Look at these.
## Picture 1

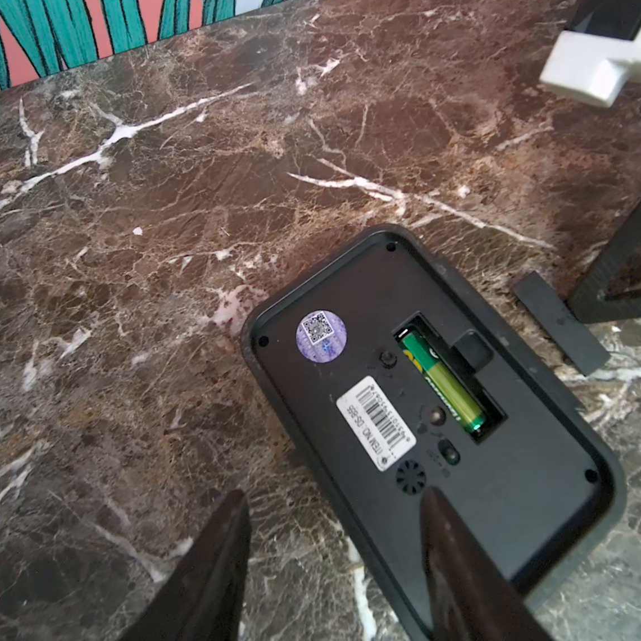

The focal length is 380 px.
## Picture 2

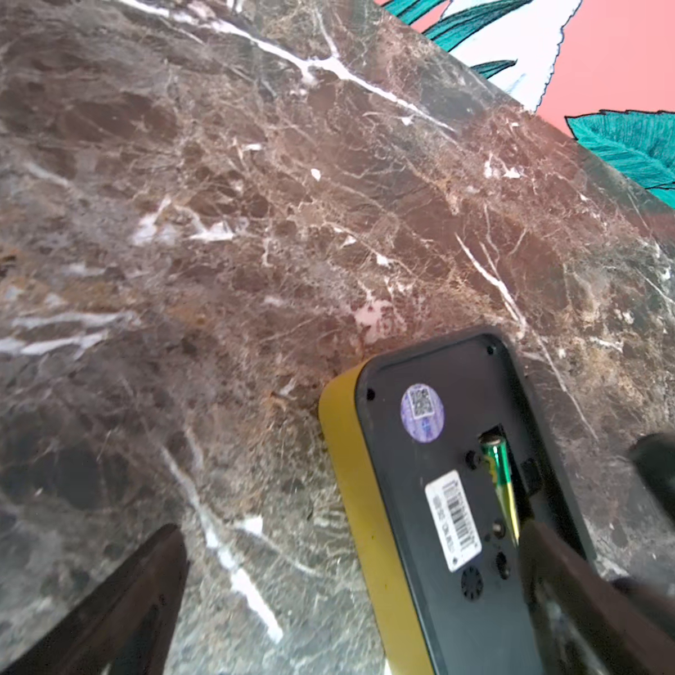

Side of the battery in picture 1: right.
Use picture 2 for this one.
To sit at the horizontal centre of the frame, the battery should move left.
